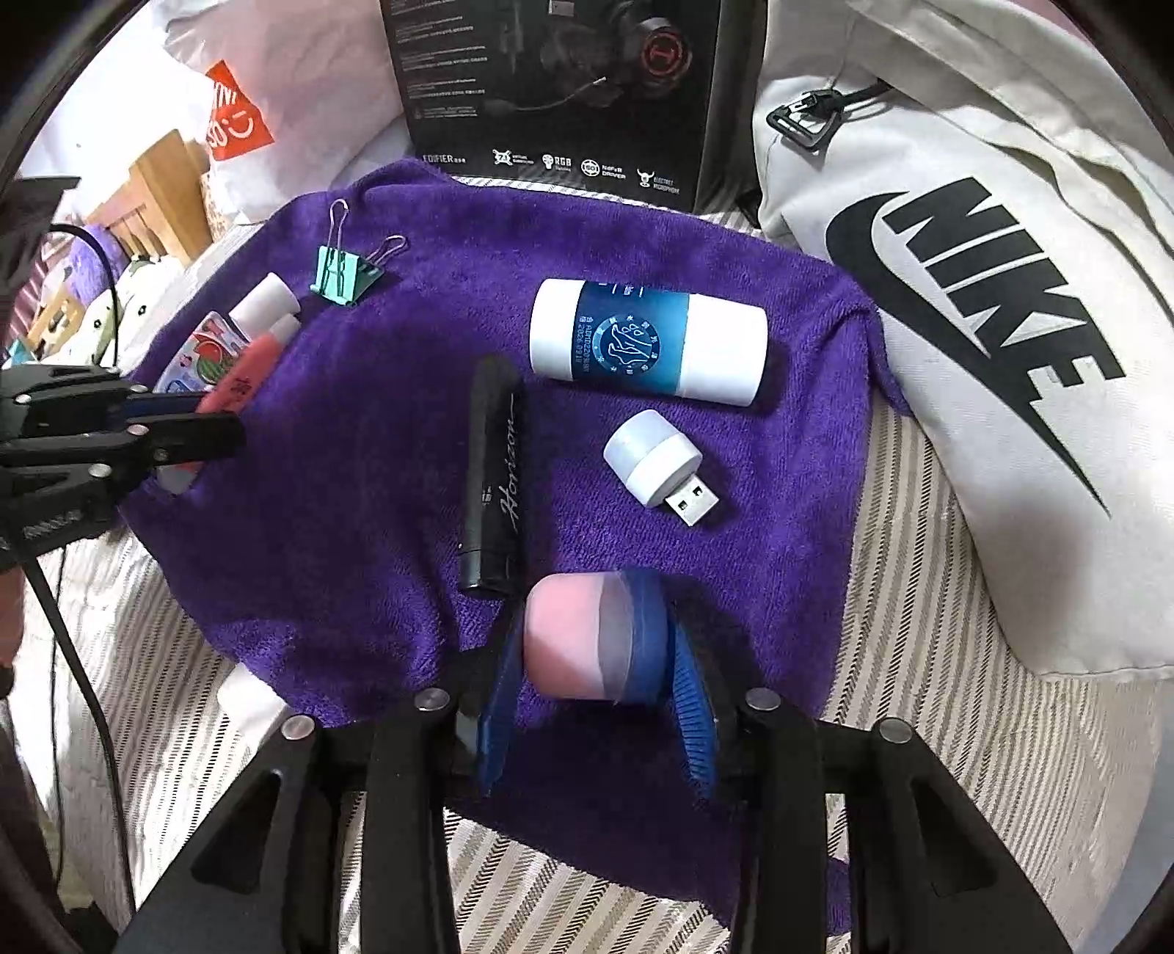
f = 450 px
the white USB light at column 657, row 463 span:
3.4 cm.
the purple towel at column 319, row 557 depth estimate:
13.5 cm.
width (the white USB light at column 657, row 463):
2.2 cm.
